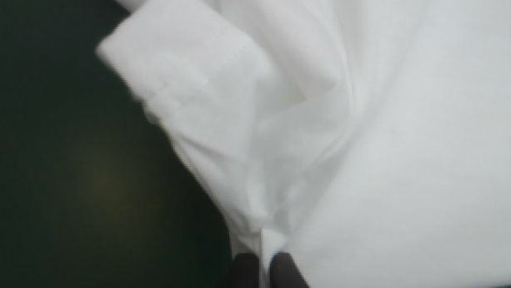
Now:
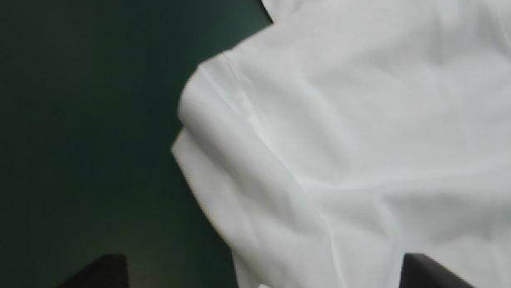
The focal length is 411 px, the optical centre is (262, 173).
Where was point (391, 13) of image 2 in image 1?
out of view
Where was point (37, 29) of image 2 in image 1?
out of view
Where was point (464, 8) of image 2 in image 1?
out of view
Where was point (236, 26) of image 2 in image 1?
out of view
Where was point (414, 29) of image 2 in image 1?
out of view
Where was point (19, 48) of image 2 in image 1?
out of view
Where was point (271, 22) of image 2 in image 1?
out of view
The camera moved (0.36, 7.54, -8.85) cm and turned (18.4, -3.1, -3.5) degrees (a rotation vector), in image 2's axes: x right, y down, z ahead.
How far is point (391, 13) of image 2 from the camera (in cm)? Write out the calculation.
Match in image 1: out of view, so can't triangulate
Estimated depth ≈ 26.5 cm
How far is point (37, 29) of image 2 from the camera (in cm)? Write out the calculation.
Match in image 1: out of view, so can't triangulate
Estimated depth ≈ 28.0 cm
